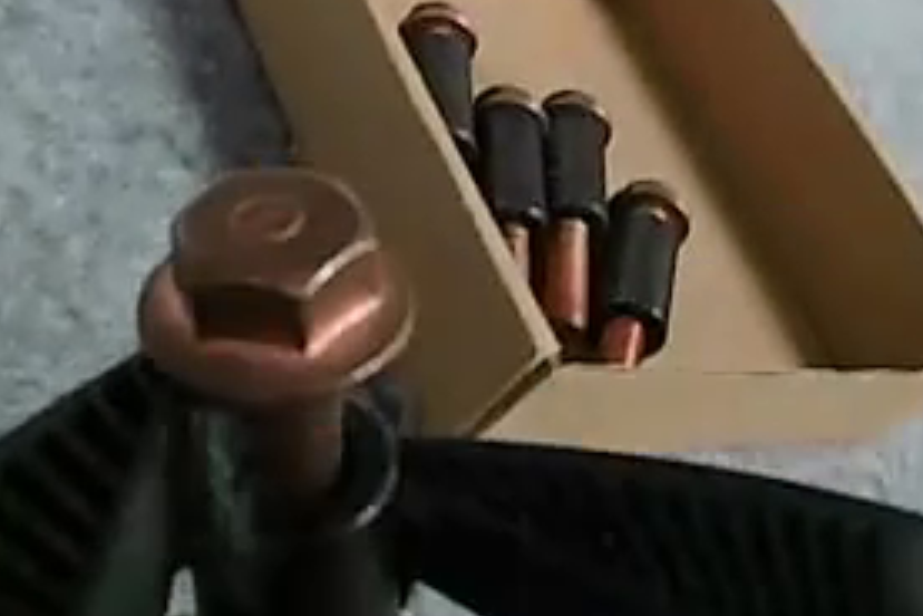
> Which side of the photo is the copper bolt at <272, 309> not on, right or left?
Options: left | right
right
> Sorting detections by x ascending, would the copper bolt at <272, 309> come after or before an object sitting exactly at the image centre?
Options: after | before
before
